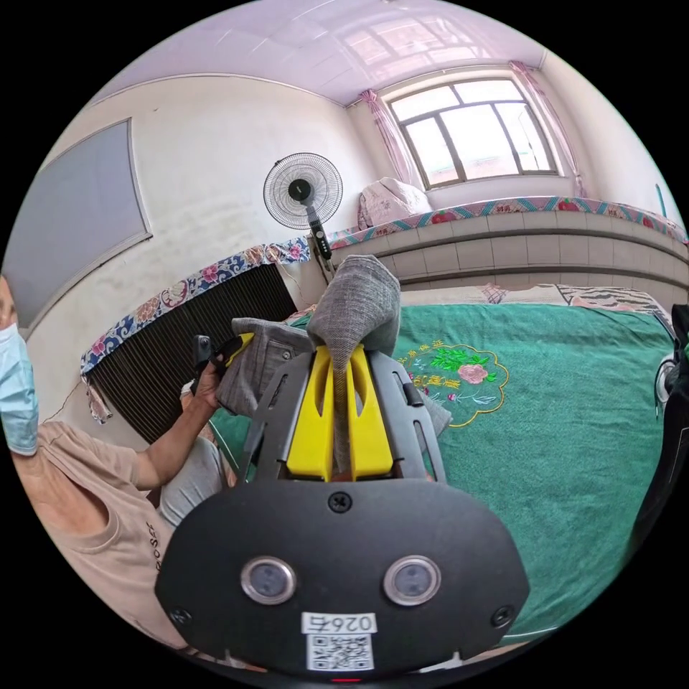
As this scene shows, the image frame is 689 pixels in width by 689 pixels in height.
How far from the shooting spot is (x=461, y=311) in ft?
1.835

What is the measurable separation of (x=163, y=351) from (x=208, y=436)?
0.617 m

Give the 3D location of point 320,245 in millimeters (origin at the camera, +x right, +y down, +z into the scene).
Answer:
(-149, -680, 1206)

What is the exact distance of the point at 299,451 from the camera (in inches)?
2.58

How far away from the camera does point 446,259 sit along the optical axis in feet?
3.695

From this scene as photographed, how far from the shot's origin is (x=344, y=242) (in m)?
1.431

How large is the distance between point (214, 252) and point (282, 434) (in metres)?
1.391

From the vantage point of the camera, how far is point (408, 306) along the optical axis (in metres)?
0.724

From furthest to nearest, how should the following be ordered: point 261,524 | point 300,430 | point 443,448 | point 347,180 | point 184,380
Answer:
point 347,180, point 184,380, point 443,448, point 300,430, point 261,524

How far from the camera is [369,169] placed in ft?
7.468

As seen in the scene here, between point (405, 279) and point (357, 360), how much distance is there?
143.4cm

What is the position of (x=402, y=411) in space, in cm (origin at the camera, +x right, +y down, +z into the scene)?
(2.4, 2.4, 7.8)

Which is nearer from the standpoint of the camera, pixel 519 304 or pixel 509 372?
pixel 509 372

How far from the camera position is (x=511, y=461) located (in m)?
0.205

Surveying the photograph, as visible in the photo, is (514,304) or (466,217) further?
(466,217)

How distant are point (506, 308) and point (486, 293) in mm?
193

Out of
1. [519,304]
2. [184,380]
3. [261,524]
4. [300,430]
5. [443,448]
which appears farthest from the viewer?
[184,380]

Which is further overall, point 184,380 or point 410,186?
point 410,186

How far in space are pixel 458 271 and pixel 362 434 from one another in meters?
1.400

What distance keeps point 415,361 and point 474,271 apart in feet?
3.303

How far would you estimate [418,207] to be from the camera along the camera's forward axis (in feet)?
6.599

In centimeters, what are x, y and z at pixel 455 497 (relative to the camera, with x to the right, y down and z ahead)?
(3.2, 4.1, 4.3)

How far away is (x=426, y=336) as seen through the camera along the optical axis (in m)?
0.548
